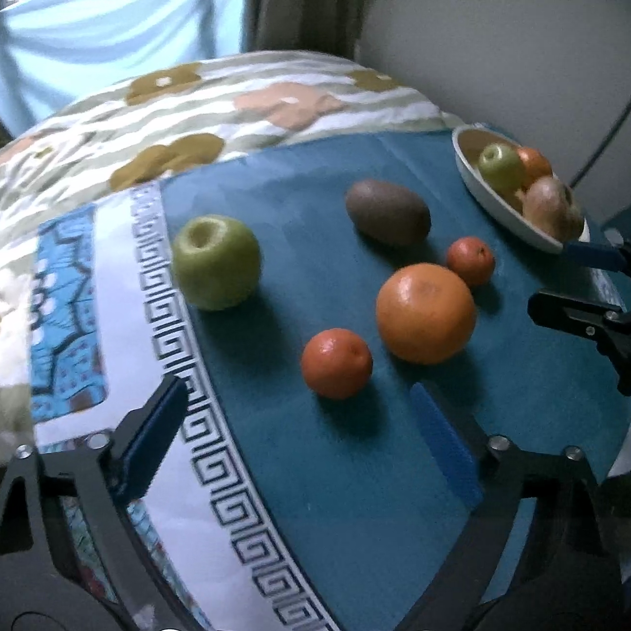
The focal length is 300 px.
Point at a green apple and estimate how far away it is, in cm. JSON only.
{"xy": [216, 263], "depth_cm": 14.3}
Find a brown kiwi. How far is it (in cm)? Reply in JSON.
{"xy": [388, 212], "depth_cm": 18.7}
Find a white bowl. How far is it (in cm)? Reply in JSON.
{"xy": [497, 205], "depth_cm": 21.1}
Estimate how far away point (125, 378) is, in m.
0.148
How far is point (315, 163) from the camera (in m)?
0.254
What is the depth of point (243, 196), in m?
0.226
